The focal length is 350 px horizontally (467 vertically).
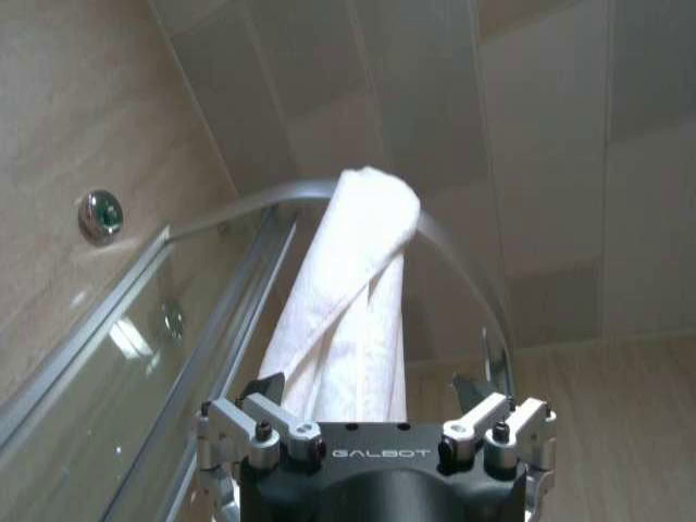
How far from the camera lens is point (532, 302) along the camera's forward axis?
1211 millimetres

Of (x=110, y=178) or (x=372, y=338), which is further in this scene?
(x=110, y=178)

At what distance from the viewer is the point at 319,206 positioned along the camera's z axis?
2.548 ft

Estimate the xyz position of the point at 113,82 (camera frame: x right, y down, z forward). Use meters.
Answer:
(-0.609, -0.357, 0.906)

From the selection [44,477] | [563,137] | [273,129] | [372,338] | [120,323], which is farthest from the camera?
[273,129]

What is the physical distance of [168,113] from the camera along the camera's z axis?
104.5 cm

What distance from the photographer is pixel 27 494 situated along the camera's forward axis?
0.597m

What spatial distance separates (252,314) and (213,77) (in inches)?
28.53

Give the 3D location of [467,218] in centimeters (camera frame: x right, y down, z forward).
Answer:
(37.0, -11.7, 112.1)

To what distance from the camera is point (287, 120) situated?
1.101 meters

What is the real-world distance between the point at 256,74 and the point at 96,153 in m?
0.453

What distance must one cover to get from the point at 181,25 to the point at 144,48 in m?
0.117

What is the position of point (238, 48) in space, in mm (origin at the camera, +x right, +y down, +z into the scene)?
(-326, -480, 1031)

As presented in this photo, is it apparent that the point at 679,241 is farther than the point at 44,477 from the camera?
Yes

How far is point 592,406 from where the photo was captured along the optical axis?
1036 millimetres

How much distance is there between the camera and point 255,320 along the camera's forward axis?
609mm

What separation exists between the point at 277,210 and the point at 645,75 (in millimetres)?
922

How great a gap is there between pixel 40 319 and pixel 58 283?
6.3 cm

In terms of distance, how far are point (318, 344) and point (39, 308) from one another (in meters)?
0.647

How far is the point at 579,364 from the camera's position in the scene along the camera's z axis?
114.3 centimetres

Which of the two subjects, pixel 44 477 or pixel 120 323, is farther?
pixel 120 323

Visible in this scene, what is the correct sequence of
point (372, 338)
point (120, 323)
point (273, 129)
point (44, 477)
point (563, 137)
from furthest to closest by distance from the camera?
1. point (273, 129)
2. point (563, 137)
3. point (120, 323)
4. point (44, 477)
5. point (372, 338)

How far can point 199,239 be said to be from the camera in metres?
0.936
